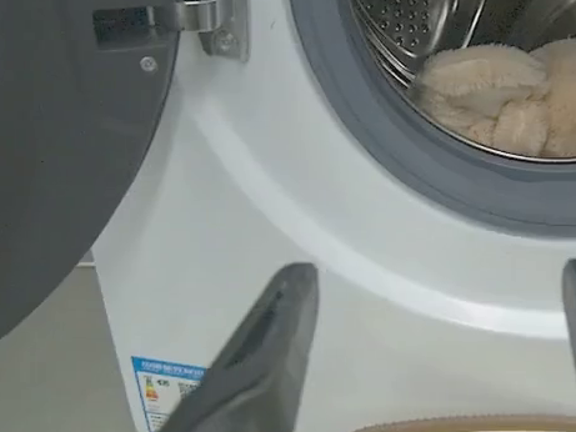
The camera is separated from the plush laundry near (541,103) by 49.5cm.
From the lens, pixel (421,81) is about 49.0cm away.
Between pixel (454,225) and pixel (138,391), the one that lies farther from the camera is pixel (138,391).
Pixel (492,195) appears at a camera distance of 41.9cm.
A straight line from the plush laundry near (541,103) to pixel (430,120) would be 9.9cm long.
